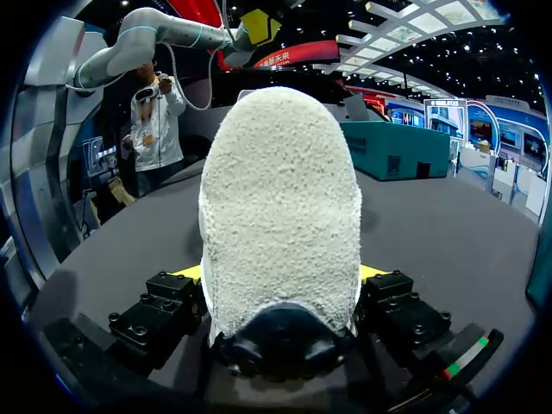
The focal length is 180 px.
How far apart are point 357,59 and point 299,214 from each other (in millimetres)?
6653

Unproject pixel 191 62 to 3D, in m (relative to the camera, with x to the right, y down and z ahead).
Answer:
(-1.646, -2.540, 2.418)

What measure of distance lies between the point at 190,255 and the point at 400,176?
46.3 cm

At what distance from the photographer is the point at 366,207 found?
10.48 inches

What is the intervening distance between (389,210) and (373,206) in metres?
0.03

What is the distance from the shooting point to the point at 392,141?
0.35 meters

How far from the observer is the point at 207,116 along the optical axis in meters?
2.31

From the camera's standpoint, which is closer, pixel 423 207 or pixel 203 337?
pixel 203 337

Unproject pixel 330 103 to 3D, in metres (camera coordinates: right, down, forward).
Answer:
(0.748, -1.395, 2.376)

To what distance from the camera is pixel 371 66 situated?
4.33 m

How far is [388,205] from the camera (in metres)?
0.27

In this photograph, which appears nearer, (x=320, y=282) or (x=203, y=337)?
(x=320, y=282)

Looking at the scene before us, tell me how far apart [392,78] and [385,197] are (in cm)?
691.9

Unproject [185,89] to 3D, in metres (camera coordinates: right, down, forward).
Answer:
(-1.405, -1.630, 2.112)

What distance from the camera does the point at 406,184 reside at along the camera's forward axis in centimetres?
35.9

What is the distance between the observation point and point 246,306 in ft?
0.16

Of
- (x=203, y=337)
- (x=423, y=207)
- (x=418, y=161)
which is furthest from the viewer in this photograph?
(x=418, y=161)

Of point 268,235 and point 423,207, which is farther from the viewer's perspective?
point 423,207

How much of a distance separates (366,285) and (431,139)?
504mm

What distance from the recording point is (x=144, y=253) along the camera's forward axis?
177 millimetres

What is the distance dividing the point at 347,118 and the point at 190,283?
114.79 inches

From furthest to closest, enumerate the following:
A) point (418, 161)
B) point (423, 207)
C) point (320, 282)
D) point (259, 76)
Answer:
point (259, 76), point (418, 161), point (423, 207), point (320, 282)

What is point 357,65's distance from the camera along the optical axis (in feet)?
14.38
